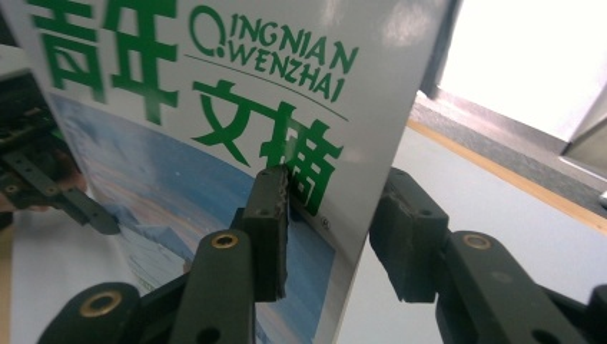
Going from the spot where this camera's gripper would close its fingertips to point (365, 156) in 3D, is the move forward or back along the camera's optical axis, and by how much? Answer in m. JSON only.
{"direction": "back", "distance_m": 0.033}

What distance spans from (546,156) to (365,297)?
165.8cm

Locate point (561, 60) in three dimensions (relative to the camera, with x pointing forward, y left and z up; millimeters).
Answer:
(1373, -1151, 491)

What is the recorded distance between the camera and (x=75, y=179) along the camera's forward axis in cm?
27.4

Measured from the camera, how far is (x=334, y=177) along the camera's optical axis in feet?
0.284

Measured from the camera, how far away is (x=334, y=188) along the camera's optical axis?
8.7 cm

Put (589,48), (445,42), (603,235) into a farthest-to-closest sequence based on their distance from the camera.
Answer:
(445,42), (589,48), (603,235)

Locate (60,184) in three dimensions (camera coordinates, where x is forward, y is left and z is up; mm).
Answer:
(265, 208, -11)

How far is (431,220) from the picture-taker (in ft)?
0.238

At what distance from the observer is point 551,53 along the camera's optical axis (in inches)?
54.77

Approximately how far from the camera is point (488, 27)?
1.549 metres

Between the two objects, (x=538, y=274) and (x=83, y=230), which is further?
(x=83, y=230)

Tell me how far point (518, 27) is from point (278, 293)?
1850 millimetres

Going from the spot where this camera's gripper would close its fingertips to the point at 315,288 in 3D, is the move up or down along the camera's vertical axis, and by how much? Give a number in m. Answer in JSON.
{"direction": "down", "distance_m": 0.034}

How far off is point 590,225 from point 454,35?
1.664 meters

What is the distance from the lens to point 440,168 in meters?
0.406

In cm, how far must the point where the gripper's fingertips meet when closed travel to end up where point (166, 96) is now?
7.9

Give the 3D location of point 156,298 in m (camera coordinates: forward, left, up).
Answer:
(0.062, 0.029, -0.026)

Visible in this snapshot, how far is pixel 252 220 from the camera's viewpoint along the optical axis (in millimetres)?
74

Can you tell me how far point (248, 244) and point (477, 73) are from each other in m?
1.957

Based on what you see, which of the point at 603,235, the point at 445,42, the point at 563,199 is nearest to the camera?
the point at 603,235

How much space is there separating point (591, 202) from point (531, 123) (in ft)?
1.577

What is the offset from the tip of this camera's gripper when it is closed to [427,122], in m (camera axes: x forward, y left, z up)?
(1.628, -0.688, 0.280)

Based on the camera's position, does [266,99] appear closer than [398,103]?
No

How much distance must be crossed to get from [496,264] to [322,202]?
45 millimetres

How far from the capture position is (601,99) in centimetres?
136.7

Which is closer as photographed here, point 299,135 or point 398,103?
point 398,103
